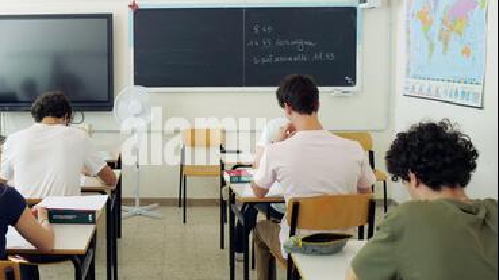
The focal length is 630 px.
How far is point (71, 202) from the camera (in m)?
2.869
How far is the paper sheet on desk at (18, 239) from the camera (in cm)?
246.3
